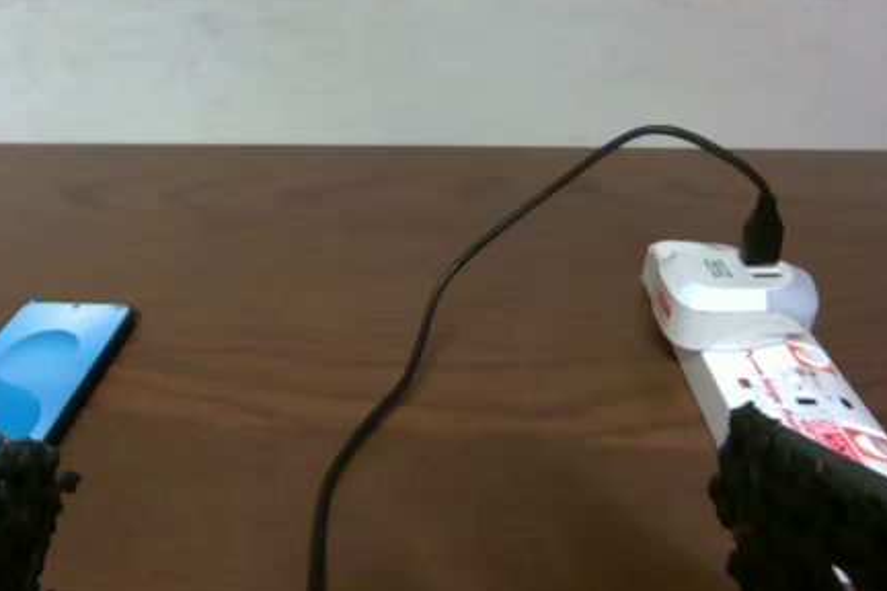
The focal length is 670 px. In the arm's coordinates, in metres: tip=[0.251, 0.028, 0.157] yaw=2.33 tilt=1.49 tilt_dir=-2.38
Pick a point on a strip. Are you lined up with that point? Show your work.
Strip: at (766, 358)
Spot straight below the gripper: below the image
Error right in the image ≈ 0.181 m
Error up in the image ≈ 0.179 m
Image right, in the arm's axes = (cos(yaw), sin(yaw)) = (cos(2.33), sin(2.33)) = (-0.688, 0.725)
Image up, in the arm's axes = (-sin(yaw), cos(yaw)) = (-0.725, -0.688)
Move = error right × image right + error up × image up = 0.181 × (-0.688, 0.725) + 0.179 × (-0.725, -0.688) = (-0.254, 0.008) m
Target = tip + move = (0.251, 0.028) + (-0.254, 0.008) = (-0.003, 0.036) m
Distance to move = √((-0.254)² + 0.008²) = 0.254 m
Lined up (within 0.02 m)? 0.254 ≥ 0.02, so no
